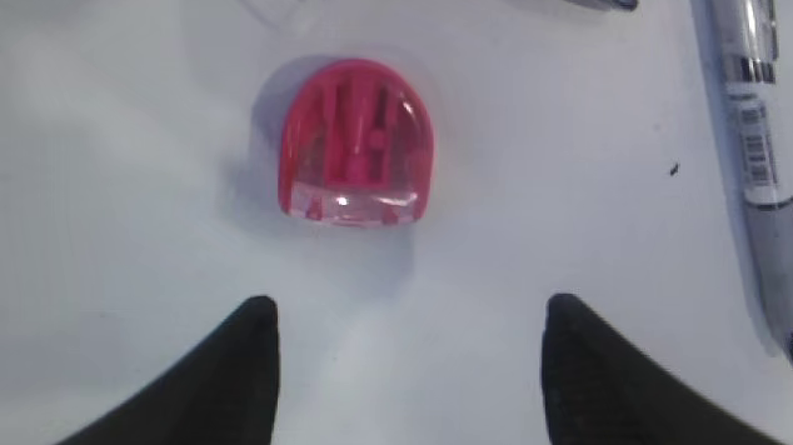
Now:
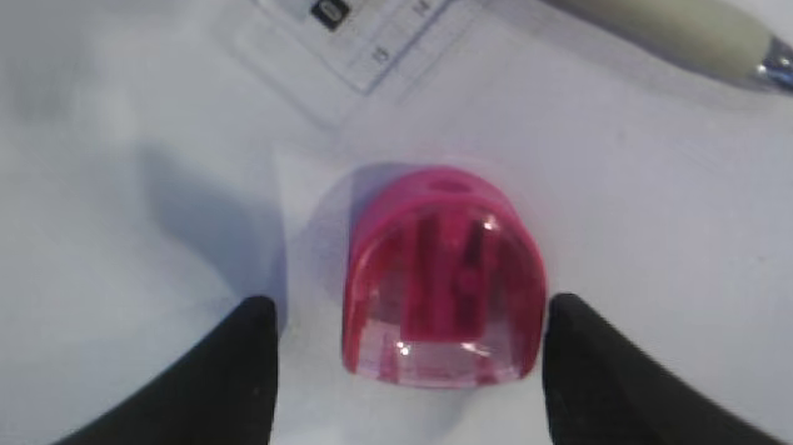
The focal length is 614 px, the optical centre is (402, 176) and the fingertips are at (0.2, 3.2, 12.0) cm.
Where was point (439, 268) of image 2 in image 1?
[352, 127]
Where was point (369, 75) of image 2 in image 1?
out of view
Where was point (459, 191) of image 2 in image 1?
[369, 63]
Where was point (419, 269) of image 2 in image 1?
[337, 128]
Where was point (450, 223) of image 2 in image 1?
[361, 88]
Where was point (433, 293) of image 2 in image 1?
[348, 148]
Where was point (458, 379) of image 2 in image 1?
[368, 219]
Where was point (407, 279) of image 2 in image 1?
[327, 136]
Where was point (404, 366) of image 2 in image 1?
[327, 209]
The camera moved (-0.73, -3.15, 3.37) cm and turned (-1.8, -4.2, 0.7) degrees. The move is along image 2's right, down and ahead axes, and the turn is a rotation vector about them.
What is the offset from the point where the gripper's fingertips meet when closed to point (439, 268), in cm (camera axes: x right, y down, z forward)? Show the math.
Match in image 1: (352, 127)
Lens distortion: small
With the camera's turn undone = (352, 127) rotated by (1.8, 4.2, -0.7) degrees = (396, 108)
Shift in y = 108 - 268 = -160 px
Pixels from centre = 108 - 176 = -68 px
Depth = (focal length * move down - pixels from centre * move ahead) / shift = (614 * (-3.15) - (-68) * 3.37) / (-160) = (-1934.1 - (-229.16)) / (-160) = -1704.94 / (-160) = 10.7 cm
Right of the camera = (x - centre x) * depth / focal length = (439 - 402) * 10.7 / 614 = 0.6 cm
Down from the camera = (y - centre y) * depth / focal length = (268 - 176) * 10.7 / 614 = 1.6 cm
From the fingertips = (right, down, depth) - fingertips = (0.6, 1.6, 10.7) - (0.2, 3.2, 12.0) = (0.4, -1.6, -1.3) cm
If I closed now, would that point be between the fingertips? no
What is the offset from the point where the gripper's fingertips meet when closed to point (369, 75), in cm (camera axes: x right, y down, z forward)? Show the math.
Match in image 1: out of view, so can't triangulate
Depth: about 11.1 cm
Right of the camera = (x - centre x) * depth / focal length = (369 - 402) * 11.1 / 614 = -0.6 cm
Down from the camera = (y - centre y) * depth / focal length = (75 - 176) * 11.1 / 614 = -1.8 cm
From the fingertips = (right, down, depth) - fingertips = (-0.6, -1.8, 11.1) - (0.2, 3.2, 12.0) = (-0.8, -5.0, -0.9) cm
If I closed now, would that point be between the fingertips? no
